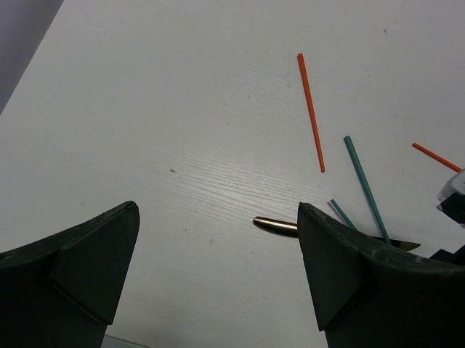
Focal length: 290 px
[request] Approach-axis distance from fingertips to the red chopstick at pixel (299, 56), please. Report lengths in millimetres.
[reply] Roughly 337 millimetres.
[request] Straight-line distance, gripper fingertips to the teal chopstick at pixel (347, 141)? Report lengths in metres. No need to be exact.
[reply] Approximately 0.31 metres.
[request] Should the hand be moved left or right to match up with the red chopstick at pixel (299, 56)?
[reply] Right for the red chopstick at pixel (299, 56).
